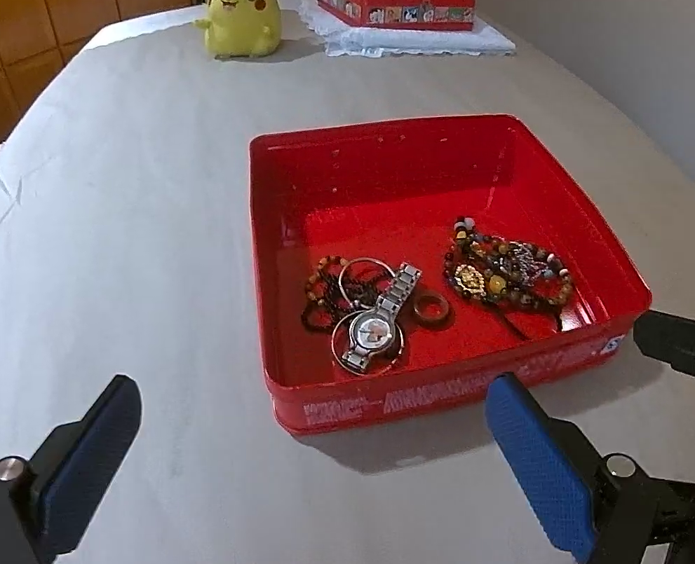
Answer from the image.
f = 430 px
How far from the camera would you say the open red tin box at (384, 148) is in cm? A rough figure will do.
37 cm

Estimate depth: the white folded cloth at (419, 42). Measure in cm. A rough figure will do.
63 cm

I want to know how far the yellow Pikachu plush at (240, 12) is from the gold pendant at (469, 281). Measure in cm. A rough figure will do.
52 cm

